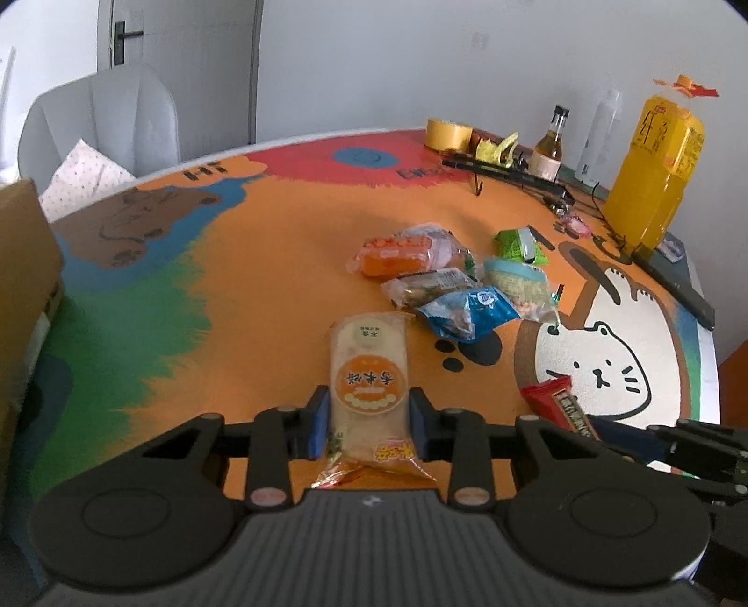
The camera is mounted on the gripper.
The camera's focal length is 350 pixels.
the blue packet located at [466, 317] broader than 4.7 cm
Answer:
no
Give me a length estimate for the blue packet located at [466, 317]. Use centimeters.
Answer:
Probably 4.8 cm.
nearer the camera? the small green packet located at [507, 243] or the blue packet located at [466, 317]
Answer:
The blue packet sits closer.
